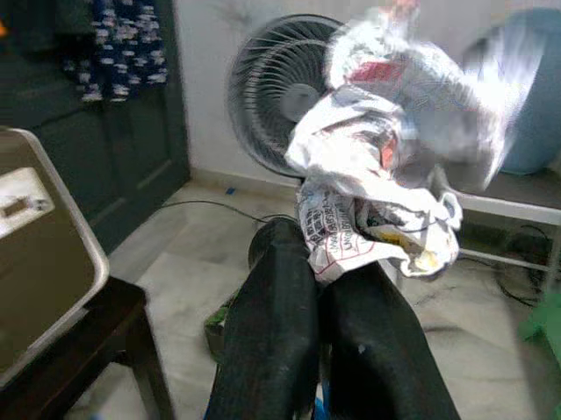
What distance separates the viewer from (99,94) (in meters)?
0.960

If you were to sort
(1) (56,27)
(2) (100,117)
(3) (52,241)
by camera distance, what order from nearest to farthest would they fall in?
1. (3) (52,241)
2. (1) (56,27)
3. (2) (100,117)

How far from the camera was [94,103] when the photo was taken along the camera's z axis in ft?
3.310

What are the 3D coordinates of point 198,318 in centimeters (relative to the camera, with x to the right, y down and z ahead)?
(-22.8, 30.4, 99.5)

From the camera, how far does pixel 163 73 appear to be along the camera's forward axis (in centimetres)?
114.2

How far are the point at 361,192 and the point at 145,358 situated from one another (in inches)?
25.57

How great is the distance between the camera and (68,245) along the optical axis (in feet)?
1.294

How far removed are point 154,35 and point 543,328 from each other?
1.362m

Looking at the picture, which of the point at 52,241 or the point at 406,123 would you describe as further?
the point at 52,241

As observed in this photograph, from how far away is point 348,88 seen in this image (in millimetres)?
80

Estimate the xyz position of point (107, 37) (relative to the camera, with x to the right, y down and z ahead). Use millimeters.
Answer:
(-429, -429, 877)

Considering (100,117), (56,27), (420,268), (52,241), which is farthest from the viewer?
(100,117)

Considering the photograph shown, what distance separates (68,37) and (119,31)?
0.147 meters

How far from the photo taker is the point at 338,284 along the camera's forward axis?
6.5 centimetres

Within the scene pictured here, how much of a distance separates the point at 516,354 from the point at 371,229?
3.706ft

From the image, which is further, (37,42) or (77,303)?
(37,42)

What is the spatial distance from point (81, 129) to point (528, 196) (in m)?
1.199

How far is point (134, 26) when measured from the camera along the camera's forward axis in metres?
1.015

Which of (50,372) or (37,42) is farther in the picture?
(37,42)

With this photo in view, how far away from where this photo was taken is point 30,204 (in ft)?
1.165

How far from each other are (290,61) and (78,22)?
563 millimetres

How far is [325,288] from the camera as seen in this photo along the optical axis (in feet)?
0.219

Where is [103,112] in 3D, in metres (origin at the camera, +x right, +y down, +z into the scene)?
(-0.523, -0.287, 1.045)
